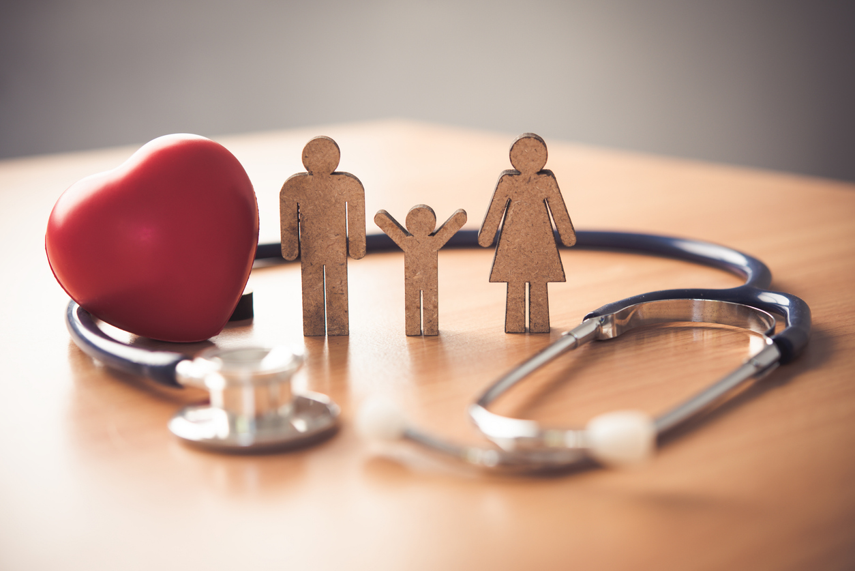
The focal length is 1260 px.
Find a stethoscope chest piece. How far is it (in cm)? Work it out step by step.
Pixel: (251, 402)
Opposite edges: (178, 378), (339, 413)
Size in pixels = sqrt((339 - 178)^2 + (413 - 378)^2) = 165 px
True size: about 4.6 cm
Distance = focal length * true size / size in pixels = 1260 * 4.6 / 165 = 35.1 cm
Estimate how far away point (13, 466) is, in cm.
34.8
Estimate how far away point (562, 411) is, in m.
0.374
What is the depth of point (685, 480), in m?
0.335
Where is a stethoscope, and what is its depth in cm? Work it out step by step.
Pixel: (518, 441)
Opposite edges: (82, 348), (805, 338)
Size in pixels = sqrt((805 - 82)^2 + (348 - 338)^2) = 723 px
True size: about 20.7 cm
Distance = focal length * true size / size in pixels = 1260 * 20.7 / 723 = 36.1 cm
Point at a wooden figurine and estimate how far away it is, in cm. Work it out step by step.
Pixel: (528, 234)
Opposite edges: (524, 331), (528, 133)
Size in pixels = sqrt((528 - 524)^2 + (331 - 133)^2) = 198 px
True size: about 6.9 cm
Distance = focal length * true size / size in pixels = 1260 * 6.9 / 198 = 43.9 cm
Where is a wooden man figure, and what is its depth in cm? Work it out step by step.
Pixel: (323, 235)
Opposite edges: (320, 137), (326, 334)
Size in pixels = sqrt((326 - 320)^2 + (334 - 137)^2) = 197 px
True size: about 6.9 cm
Distance = focal length * true size / size in pixels = 1260 * 6.9 / 197 = 44.1 cm
